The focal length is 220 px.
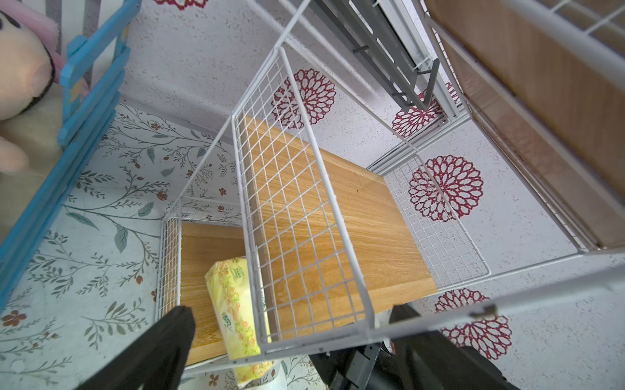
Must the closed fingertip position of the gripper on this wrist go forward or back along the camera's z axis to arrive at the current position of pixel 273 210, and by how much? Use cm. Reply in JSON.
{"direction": "forward", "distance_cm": 6.7}

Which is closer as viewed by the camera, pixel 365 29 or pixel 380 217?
pixel 380 217

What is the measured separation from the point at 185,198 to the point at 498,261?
825 mm

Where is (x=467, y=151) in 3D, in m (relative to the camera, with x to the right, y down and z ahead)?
(0.546, -0.126, 0.699)

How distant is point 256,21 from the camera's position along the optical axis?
39.4cm

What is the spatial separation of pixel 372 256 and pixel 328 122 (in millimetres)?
479

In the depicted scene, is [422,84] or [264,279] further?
[422,84]

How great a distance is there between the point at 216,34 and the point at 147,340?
46.6cm

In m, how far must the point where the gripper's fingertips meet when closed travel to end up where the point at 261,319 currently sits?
0.05

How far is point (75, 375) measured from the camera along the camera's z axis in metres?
0.23

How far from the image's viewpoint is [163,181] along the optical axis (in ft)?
1.30

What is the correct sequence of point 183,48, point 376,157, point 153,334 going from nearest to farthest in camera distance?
point 153,334 → point 183,48 → point 376,157

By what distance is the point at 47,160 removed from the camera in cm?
23.1

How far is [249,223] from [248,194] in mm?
24

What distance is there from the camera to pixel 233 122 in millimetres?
213

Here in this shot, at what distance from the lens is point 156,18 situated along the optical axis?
36.1 centimetres

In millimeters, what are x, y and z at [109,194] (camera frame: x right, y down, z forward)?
(-286, 2, 332)

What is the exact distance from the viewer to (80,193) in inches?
12.21

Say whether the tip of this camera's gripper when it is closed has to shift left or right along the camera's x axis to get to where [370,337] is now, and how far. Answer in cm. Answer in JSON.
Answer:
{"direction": "right", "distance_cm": 2.9}

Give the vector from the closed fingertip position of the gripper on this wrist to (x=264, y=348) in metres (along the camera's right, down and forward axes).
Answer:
(-0.019, 0.035, 0.032)

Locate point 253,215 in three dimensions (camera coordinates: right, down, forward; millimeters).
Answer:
(-34, 16, 167)

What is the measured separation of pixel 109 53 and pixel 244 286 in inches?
13.23

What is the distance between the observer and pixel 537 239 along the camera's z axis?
57.1cm

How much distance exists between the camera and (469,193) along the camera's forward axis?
683 mm

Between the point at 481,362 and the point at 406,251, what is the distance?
135mm

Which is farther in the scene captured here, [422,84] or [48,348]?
[422,84]

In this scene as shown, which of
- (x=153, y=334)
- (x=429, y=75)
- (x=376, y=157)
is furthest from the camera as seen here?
(x=376, y=157)
